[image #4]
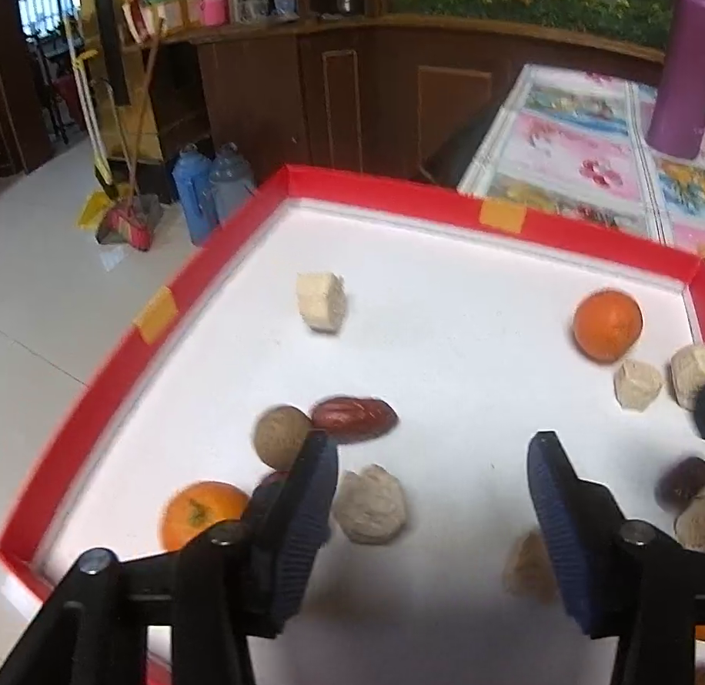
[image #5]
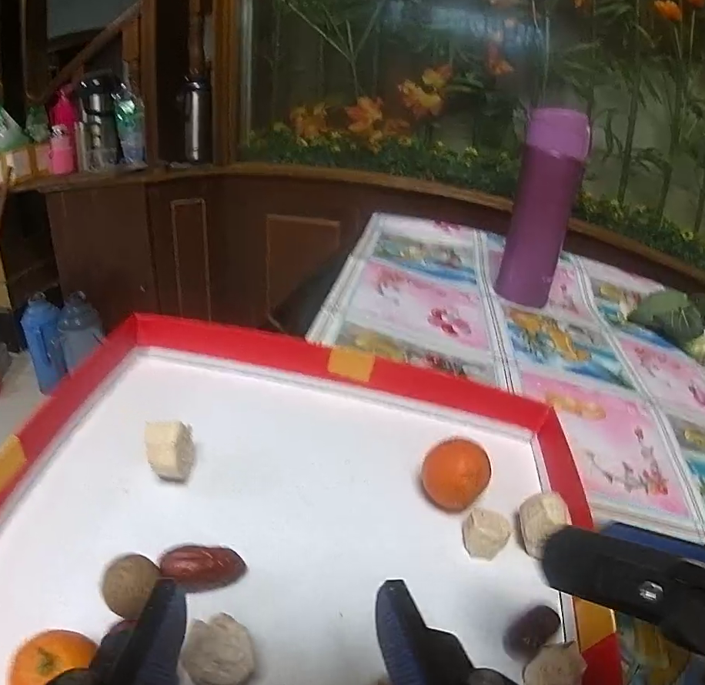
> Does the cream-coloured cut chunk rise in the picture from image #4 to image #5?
no
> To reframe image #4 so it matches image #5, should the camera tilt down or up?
up
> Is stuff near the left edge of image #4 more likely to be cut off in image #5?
yes
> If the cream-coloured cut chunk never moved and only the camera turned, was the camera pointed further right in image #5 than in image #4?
yes
